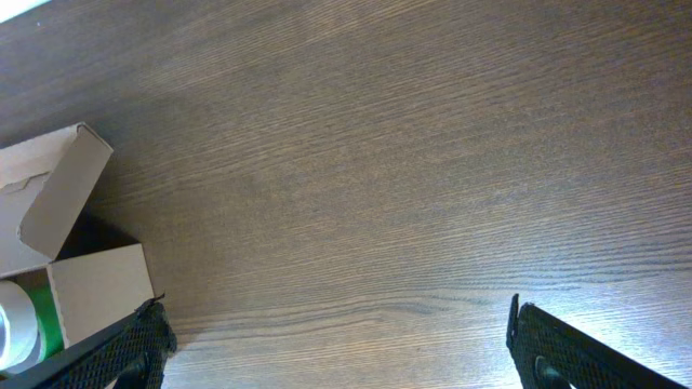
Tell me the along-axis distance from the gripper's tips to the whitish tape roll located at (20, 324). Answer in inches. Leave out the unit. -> 7.2
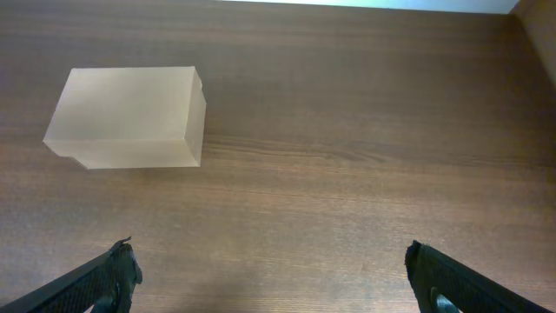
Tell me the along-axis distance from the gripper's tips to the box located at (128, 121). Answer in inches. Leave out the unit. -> 12.1
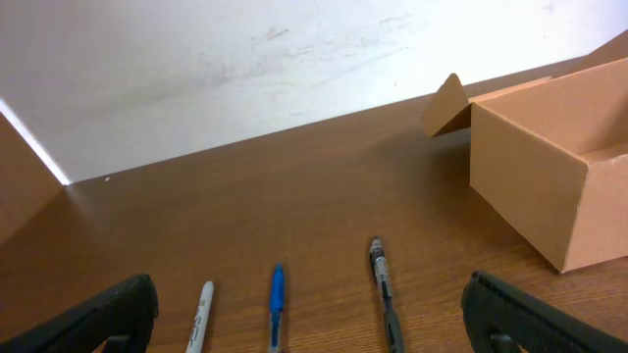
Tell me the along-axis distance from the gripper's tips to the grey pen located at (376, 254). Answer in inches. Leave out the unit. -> 6.6
